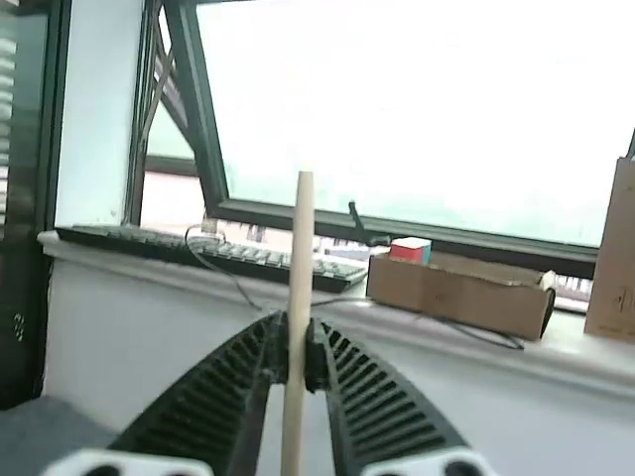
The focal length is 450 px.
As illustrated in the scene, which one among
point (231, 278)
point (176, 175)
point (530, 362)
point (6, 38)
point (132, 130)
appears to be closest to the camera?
point (530, 362)

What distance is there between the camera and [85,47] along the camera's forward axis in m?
0.722

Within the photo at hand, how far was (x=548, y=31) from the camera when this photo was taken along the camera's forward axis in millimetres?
691

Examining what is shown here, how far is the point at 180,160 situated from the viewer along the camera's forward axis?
3.755ft

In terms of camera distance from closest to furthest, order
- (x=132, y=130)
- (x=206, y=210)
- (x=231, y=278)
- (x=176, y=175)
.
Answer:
(x=231, y=278), (x=132, y=130), (x=206, y=210), (x=176, y=175)

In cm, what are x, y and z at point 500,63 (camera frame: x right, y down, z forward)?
(27.8, -28.4, 72.8)

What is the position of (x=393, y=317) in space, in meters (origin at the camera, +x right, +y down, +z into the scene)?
(0.068, 0.083, 0.470)

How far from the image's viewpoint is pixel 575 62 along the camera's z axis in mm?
685

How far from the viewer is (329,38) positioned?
32.84 inches

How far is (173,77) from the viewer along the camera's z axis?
0.934 meters

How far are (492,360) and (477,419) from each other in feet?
0.270

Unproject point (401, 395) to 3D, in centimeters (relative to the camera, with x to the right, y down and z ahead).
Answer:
(1.5, 3.3, 9.5)

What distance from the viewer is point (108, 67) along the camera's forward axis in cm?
76.4

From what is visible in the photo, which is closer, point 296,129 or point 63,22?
point 63,22

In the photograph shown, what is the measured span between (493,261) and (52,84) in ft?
2.496

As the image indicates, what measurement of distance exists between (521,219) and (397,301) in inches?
15.99

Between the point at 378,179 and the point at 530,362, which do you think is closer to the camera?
the point at 530,362

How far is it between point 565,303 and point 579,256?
0.199 m

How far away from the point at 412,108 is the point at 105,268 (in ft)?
1.861

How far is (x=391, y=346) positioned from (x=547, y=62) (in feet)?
1.698

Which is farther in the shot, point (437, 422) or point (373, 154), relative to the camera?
point (373, 154)

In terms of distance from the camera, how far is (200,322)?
0.609 m

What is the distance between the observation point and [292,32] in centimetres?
86.2
